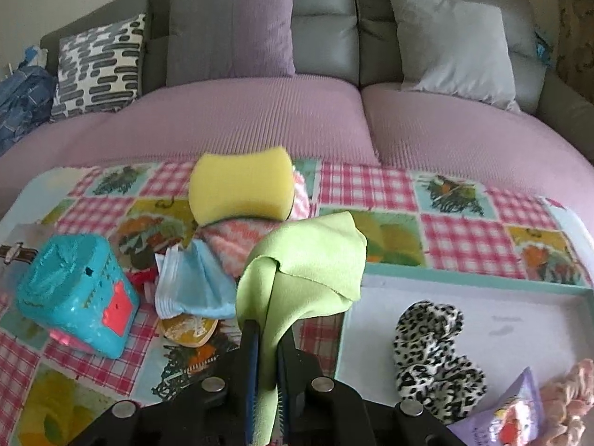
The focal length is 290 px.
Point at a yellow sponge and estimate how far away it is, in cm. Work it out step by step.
Position in the image: (241, 185)
Endpoints: (189, 189), (293, 182)
Size in pixels = sqrt((293 - 189)^2 + (189 - 182)^2) = 104 px
Actual size: about 9.7 cm
Depth = focal length * actual size / size in pixels = 290 * 9.7 / 104 = 27.0 cm
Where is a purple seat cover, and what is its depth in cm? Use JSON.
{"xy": [258, 118], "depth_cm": 52.6}
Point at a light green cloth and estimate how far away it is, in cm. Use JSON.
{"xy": [304, 268], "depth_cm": 12.7}
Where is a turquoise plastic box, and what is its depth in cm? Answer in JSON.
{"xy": [79, 291], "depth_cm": 16.9}
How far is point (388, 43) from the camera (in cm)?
65.5
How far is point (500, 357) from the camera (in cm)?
16.8
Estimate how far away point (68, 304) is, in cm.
16.1
